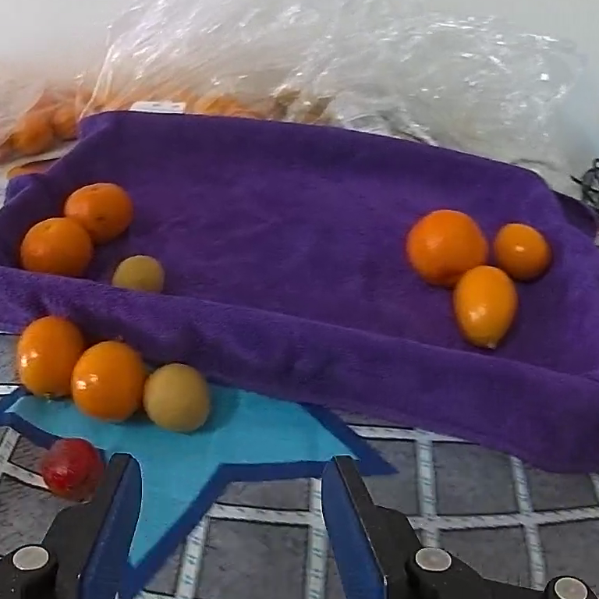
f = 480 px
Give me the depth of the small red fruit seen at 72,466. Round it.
6 inches
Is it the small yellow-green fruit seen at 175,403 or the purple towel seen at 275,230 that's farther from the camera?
the purple towel
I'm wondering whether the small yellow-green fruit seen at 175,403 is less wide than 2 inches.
yes
